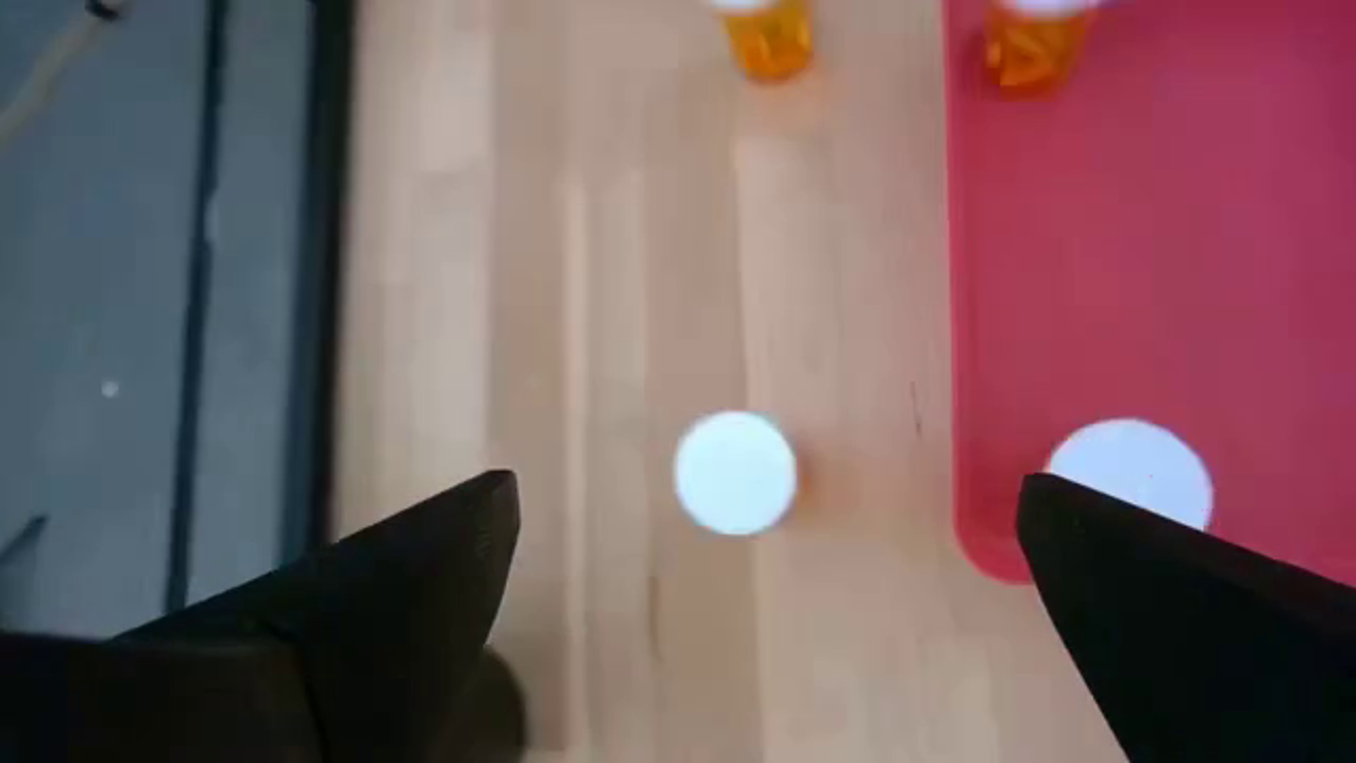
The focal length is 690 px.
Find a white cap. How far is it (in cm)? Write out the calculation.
Position in the image: (732, 458)
Edges: (735, 412), (735, 535)
Apparent size = 535 - 412 = 123 px
Real size ~ 4.4 cm
Distance = focal length * real size / apparent size = 690 * 4.4 / 123 = 24.7 cm
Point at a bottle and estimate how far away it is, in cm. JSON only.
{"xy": [789, 43], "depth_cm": 31.8}
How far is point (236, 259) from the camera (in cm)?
45.0
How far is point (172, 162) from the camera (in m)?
0.49
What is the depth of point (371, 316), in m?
0.40
